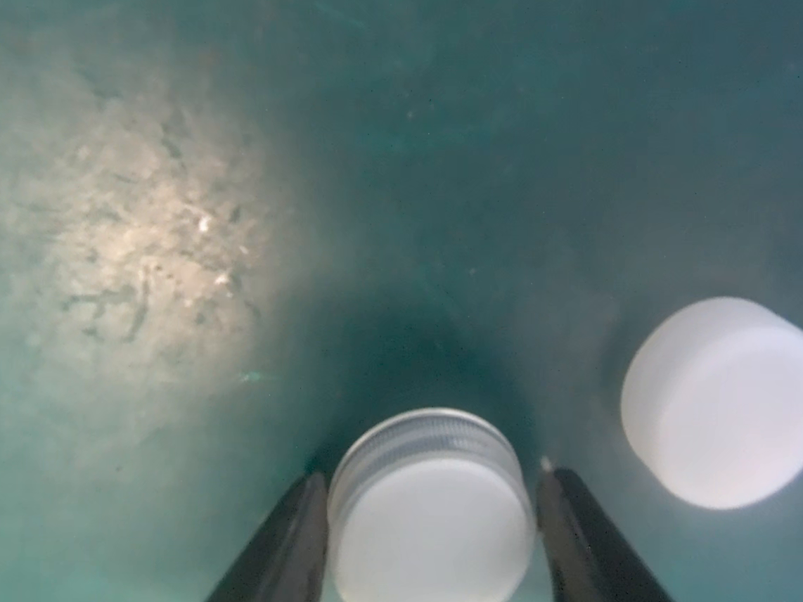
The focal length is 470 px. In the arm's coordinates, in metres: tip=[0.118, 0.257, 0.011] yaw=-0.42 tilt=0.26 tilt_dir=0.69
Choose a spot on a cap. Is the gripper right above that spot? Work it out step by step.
Cap: at (432, 558)
Going straight down, the gripper lands at: (426, 505)
Gap right in the picture: about 0.000 m
Gap up in the picture: about 0.001 m
Picture right, in the arm's axes = (cos(yaw), sin(yaw)) = (cos(-0.42), sin(-0.42)) = (0.913, -0.408)
Picture up, in the arm's axes = (-sin(yaw), cos(yaw)) = (0.408, 0.913)
Move = gap right * picture right + gap up * picture up = 0.000 * (0.913, -0.408) + 0.001 * (0.408, 0.913) = (0.000, 0.001) m
New position = tip + move = (0.118, 0.257) + (0.000, 0.001) = (0.118, 0.258) m
Distance to move = sqrt(0.000^2 + 0.001^2) = 0.001 m
Lined up (within 0.02 m)? 0.001 < 0.02, so yes
